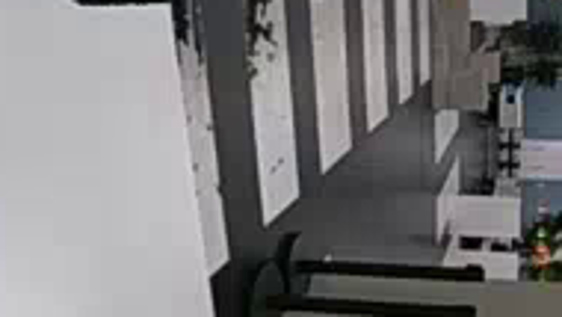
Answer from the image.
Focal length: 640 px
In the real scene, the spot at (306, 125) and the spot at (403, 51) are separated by 234 cm, point to point.
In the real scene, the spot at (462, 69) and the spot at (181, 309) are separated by 673 cm, point to point.
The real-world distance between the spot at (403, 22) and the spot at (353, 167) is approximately 179 cm.
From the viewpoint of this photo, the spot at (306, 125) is 315 cm away.
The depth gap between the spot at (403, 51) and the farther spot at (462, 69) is 179 cm.
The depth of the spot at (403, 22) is 516 cm.
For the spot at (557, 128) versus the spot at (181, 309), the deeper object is the spot at (557, 128).
